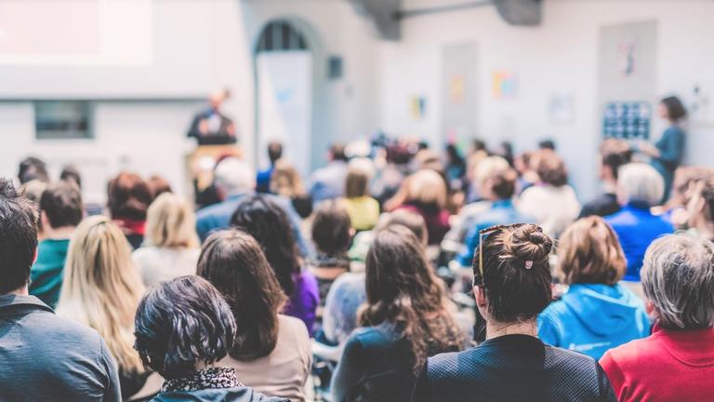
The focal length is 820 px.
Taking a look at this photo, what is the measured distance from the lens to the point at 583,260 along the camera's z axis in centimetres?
302

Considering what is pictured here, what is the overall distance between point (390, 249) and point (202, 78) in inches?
354

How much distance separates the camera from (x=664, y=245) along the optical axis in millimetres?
2285

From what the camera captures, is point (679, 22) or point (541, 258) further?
point (679, 22)

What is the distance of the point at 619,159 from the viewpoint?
5.48 metres

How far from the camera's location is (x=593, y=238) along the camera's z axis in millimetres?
3023

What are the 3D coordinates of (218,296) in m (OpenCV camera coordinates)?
(-0.31, 0.22, 1.87)

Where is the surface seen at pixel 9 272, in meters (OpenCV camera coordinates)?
(-0.84, 0.17, 1.99)

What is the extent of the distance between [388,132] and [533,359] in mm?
11085

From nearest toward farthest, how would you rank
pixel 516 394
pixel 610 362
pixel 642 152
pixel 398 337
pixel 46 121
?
pixel 516 394
pixel 610 362
pixel 398 337
pixel 642 152
pixel 46 121

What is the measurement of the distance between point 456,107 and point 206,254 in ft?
30.0

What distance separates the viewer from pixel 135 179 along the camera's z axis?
4852 millimetres

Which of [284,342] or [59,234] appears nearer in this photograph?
[284,342]

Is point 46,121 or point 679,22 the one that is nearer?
point 679,22

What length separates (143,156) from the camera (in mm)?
11516

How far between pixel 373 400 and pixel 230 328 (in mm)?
1109

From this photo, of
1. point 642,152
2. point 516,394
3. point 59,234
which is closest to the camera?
point 516,394

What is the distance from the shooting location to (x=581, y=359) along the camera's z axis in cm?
190

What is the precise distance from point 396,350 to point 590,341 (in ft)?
2.48

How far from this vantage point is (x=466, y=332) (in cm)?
289

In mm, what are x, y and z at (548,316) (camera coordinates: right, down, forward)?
(685, 413, 2934)

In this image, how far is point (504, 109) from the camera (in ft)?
35.0

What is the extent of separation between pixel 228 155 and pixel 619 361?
5337mm
